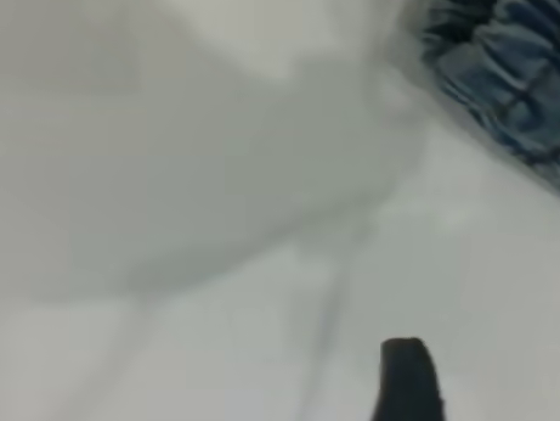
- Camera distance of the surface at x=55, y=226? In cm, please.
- Its depth is about 18.5 centimeters.
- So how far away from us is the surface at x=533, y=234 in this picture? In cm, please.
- The camera is 22.7 centimeters from the surface at x=533, y=234.
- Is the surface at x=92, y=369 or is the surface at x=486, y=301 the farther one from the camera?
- The surface at x=486, y=301, by depth.
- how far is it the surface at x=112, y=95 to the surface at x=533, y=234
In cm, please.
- Estimated: 13.1 centimeters.
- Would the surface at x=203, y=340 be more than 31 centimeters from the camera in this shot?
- no
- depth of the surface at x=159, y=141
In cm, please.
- The depth is 18.7 centimeters.
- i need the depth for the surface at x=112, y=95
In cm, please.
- Approximately 18.2 centimeters.
